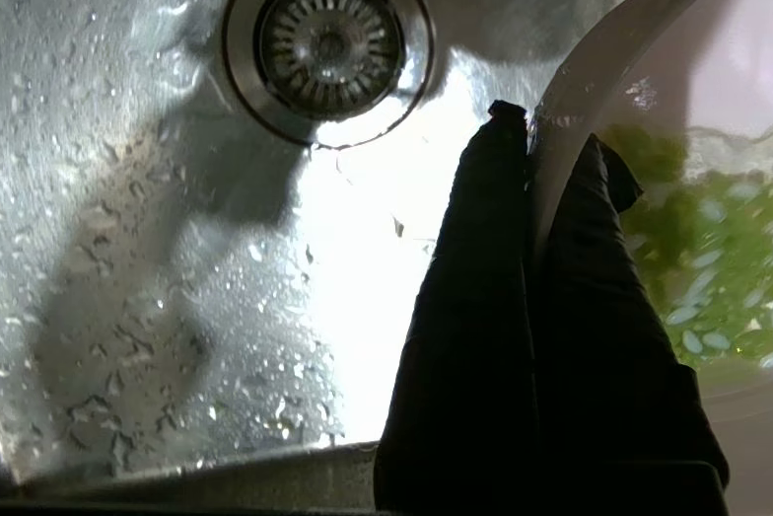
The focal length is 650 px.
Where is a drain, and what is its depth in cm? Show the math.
Location: (326, 26)
Edges: (224, 44), (430, 44)
Apparent size = 430 - 224 = 206 px
True size ≈ 11.5 cm
Distance = focal length · true size / apparent size = 650 · 11.5 / 206 = 36.3 cm
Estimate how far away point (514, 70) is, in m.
0.384
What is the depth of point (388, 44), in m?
0.369
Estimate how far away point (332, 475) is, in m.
0.434
